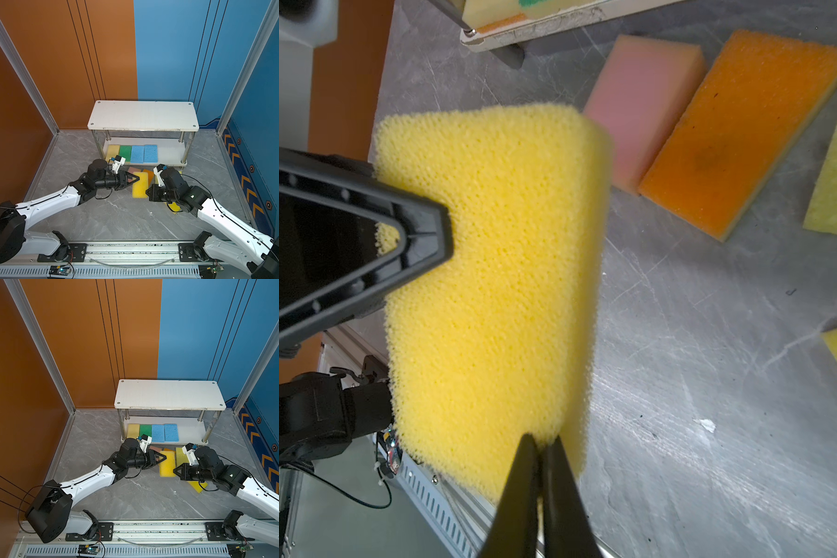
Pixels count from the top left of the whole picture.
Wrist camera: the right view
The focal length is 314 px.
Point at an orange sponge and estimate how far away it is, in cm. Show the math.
Pixel: (741, 130)
Edge pixels: (696, 91), (787, 149)
Apparent size = sqrt((787 - 696)**2 + (149 - 91)**2) = 108 px
True size ~ 7.0 cm
Distance = focal length * true size / apparent size = 314 * 7.0 / 108 = 20.4 cm
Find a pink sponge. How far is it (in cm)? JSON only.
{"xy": [640, 111], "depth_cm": 23.5}
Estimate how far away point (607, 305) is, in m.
0.272
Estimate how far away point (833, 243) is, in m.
0.186
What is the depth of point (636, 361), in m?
0.252
